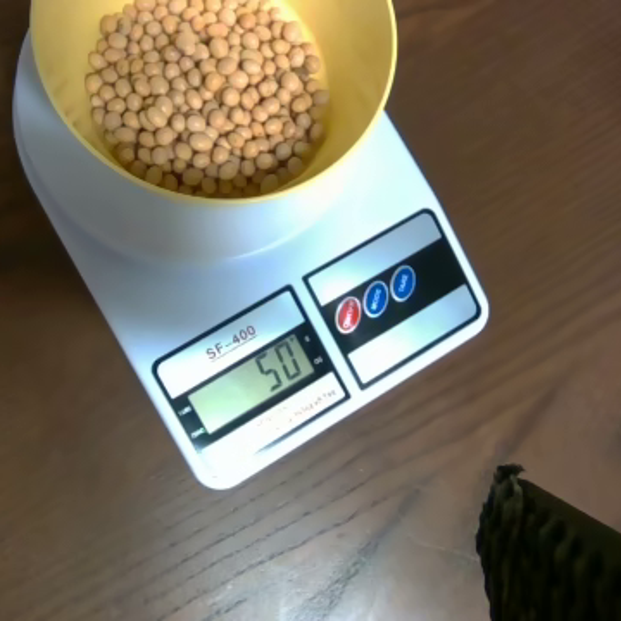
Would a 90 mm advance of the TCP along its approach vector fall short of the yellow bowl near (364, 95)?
yes
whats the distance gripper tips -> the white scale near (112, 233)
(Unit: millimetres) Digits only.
140
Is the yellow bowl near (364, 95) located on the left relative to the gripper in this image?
no
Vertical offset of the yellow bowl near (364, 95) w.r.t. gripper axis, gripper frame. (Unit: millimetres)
up: 54
